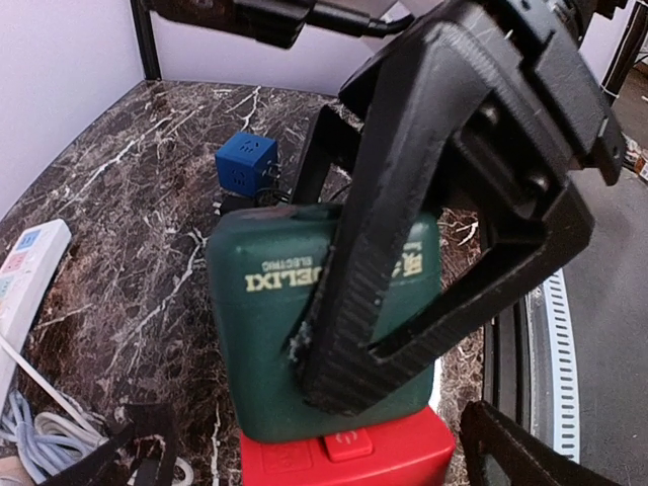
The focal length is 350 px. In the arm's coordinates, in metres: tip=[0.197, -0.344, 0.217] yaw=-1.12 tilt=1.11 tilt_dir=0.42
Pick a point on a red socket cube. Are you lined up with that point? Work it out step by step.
Red socket cube: pixel (345, 460)
Spot straight below the gripper: (323, 428)
Gap right in the image ≈ 0.005 m
Gap up in the image ≈ -0.010 m
Image right, in the arm's axes = (cos(yaw), sin(yaw)) = (cos(-1.12), sin(-1.12)) = (0.436, -0.900)
Image up, in the arm's axes = (-sin(yaw), cos(yaw)) = (0.900, 0.436)
Move = gap right × image right + gap up × image up = 0.005 × (0.436, -0.900) + (-0.010) × (0.900, 0.436) = (-0.007, -0.009) m
New position = tip + move = (0.197, -0.344) + (-0.007, -0.009) = (0.190, -0.353) m
Distance to move = √((-0.007)² + (-0.009)²) = 0.011 m
Lined up (within 0.02 m)? 0.011 < 0.02, so yes
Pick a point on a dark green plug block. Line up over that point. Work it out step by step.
Dark green plug block: pixel (265, 335)
Spot straight below the gripper: (323, 428)
Gap right in the image ≈ -0.014 m
Gap up in the image ≈ 0.014 m
Image right, in the arm's axes = (cos(yaw), sin(yaw)) = (cos(-1.12), sin(-1.12)) = (0.436, -0.900)
Image up, in the arm's axes = (-sin(yaw), cos(yaw)) = (0.900, 0.436)
Move = gap right × image right + gap up × image up = -0.014 × (0.436, -0.900) + 0.014 × (0.900, 0.436) = (0.006, 0.019) m
New position = tip + move = (0.197, -0.344) + (0.006, 0.019) = (0.203, -0.325) m
Distance to move = √(0.006² + 0.019²) = 0.01992 m
Already lined up (within 0.02 m)? 0.01992 < 0.02, so yes
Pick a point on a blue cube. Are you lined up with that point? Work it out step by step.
Blue cube: pixel (247, 163)
Spot straight below the gripper: (323, 428)
Gap right in the image ≈ -0.074 m
Gap up in the image ≈ 0.311 m
Image right, in the arm's axes = (cos(yaw), sin(yaw)) = (cos(-1.12), sin(-1.12)) = (0.436, -0.900)
Image up, in the arm's axes = (-sin(yaw), cos(yaw)) = (0.900, 0.436)
Move = gap right × image right + gap up × image up = -0.074 × (0.436, -0.900) + 0.311 × (0.900, 0.436) = (0.248, 0.202) m
New position = tip + move = (0.197, -0.344) + (0.248, 0.202) = (0.445, -0.142) m
Distance to move = √(0.248² + 0.202²) = 0.320 m
Lined up (within 0.02 m)? 0.320 ≥ 0.02, so no
